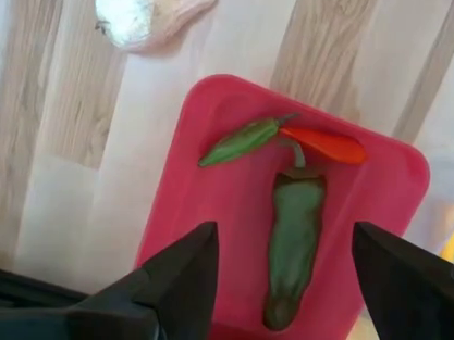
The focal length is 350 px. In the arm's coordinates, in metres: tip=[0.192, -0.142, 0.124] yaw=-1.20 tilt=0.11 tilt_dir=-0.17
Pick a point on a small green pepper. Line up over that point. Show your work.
Small green pepper: pixel (242, 140)
Going straight down, the gripper lands at: (258, 158)
Gap right in the image ≈ -0.012 m
Gap up in the image ≈ 0.014 m
Image right, in the arm's axes = (cos(yaw), sin(yaw)) = (cos(-1.20), sin(-1.20)) = (0.362, -0.932)
Image up, in the arm's axes = (-sin(yaw), cos(yaw)) = (0.932, 0.362)
Move = gap right * image right + gap up * image up = -0.012 * (0.362, -0.932) + 0.014 * (0.932, 0.362) = (0.009, 0.016) m
New position = tip + move = (0.192, -0.142) + (0.009, 0.016) = (0.201, -0.126) m
Distance to move = sqrt(0.009^2 + 0.016^2) = 0.018 m
Lined up before the move (within 0.02 m)? 0.018 < 0.02, so yes
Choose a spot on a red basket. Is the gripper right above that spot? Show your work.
Red basket: pixel (218, 186)
Going straight down, the gripper lands at: (258, 158)
Gap right in the image ≈ -0.028 m
Gap up in the image ≈ -0.019 m
Image right, in the arm's axes = (cos(yaw), sin(yaw)) = (cos(-1.20), sin(-1.20)) = (0.362, -0.932)
Image up, in the arm's axes = (-sin(yaw), cos(yaw)) = (0.932, 0.362)
Move = gap right * image right + gap up * image up = -0.028 * (0.362, -0.932) + (-0.019) * (0.932, 0.362) = (-0.028, 0.019) m
New position = tip + move = (0.192, -0.142) + (-0.028, 0.019) = (0.164, -0.123) m
Distance to move = sqrt((-0.028)^2 + 0.019^2) = 0.034 m
Lined up (within 0.02 m)? 0.034 >= 0.02, so no
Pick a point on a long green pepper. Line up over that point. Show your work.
Long green pepper: pixel (291, 241)
Going straight down, the gripper lands at: (258, 158)
Gap right in the image ≈ 0.017 m
Gap up in the image ≈ -0.045 m
Image right, in the arm's axes = (cos(yaw), sin(yaw)) = (cos(-1.20), sin(-1.20)) = (0.362, -0.932)
Image up, in the arm's axes = (-sin(yaw), cos(yaw)) = (0.932, 0.362)
Move = gap right * image right + gap up * image up = 0.017 * (0.362, -0.932) + (-0.045) * (0.932, 0.362) = (-0.036, -0.032) m
New position = tip + move = (0.192, -0.142) + (-0.036, -0.032) = (0.156, -0.174) m
Distance to move = sqrt((-0.036)^2 + (-0.032)^2) = 0.048 m
Lined up before the move (within 0.02 m)? 0.048 >= 0.02, so no
